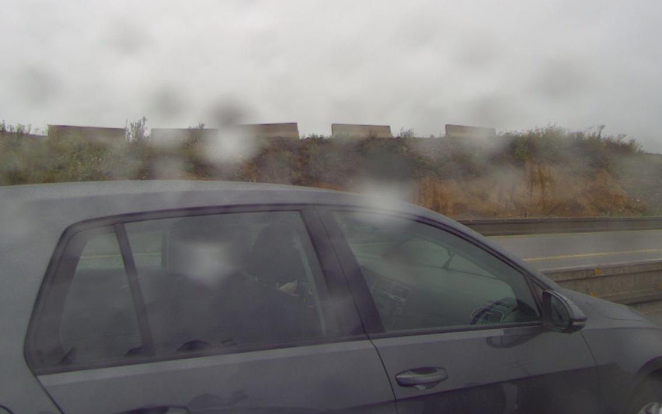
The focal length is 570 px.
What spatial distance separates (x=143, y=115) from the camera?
74.7 feet

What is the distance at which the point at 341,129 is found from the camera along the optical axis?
95.6 feet

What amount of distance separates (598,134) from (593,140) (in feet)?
3.65

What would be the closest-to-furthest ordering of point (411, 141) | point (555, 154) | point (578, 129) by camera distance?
1. point (411, 141)
2. point (555, 154)
3. point (578, 129)

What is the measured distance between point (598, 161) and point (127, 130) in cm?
2516

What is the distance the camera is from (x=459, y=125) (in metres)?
34.3

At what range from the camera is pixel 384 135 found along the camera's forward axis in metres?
30.5

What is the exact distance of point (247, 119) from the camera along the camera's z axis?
1144 inches

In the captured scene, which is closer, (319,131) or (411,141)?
(319,131)

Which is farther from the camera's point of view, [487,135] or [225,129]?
[487,135]

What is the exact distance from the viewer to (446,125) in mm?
33888

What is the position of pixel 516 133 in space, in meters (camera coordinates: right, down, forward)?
(9.97, -3.87, 32.77)

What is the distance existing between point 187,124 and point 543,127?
66.3 feet

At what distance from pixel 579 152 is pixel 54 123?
2743 centimetres

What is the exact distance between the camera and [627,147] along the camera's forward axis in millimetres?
37308

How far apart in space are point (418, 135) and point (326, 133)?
5096 mm

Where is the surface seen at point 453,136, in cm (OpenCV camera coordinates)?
(639, -358, 3136)

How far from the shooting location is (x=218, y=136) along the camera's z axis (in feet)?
87.3

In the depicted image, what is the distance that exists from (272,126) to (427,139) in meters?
8.08

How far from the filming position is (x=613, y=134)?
3677cm

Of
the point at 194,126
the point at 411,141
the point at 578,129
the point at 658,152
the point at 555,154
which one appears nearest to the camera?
the point at 194,126

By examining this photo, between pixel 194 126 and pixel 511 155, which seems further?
pixel 511 155

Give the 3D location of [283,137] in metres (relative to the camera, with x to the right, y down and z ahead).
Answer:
(-2.40, -3.30, 28.49)
